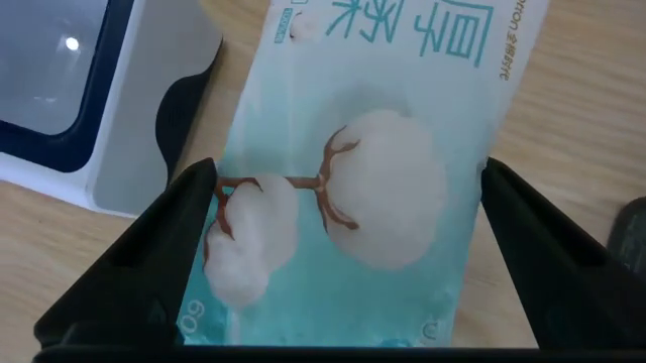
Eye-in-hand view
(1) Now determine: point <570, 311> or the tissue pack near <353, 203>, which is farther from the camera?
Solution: the tissue pack near <353, 203>
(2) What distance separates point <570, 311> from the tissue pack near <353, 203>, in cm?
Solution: 6.4 centimetres
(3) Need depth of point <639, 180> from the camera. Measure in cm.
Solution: 16.4 centimetres
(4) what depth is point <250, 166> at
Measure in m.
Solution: 0.126 metres
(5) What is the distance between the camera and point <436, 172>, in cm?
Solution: 11.5 centimetres
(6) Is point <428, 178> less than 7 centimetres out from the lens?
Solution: no
